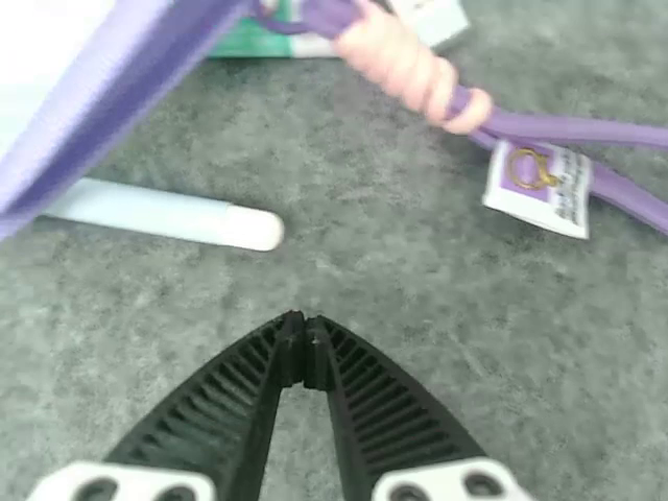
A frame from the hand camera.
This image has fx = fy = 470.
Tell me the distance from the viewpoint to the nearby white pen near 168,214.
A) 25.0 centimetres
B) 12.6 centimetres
B) 12.6 centimetres
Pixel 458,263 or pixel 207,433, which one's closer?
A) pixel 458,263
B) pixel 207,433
B) pixel 207,433
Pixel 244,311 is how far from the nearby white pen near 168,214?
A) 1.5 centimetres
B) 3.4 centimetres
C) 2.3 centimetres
B) 3.4 centimetres
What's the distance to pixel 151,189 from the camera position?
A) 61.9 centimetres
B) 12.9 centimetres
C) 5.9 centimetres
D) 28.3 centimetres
B) 12.9 centimetres
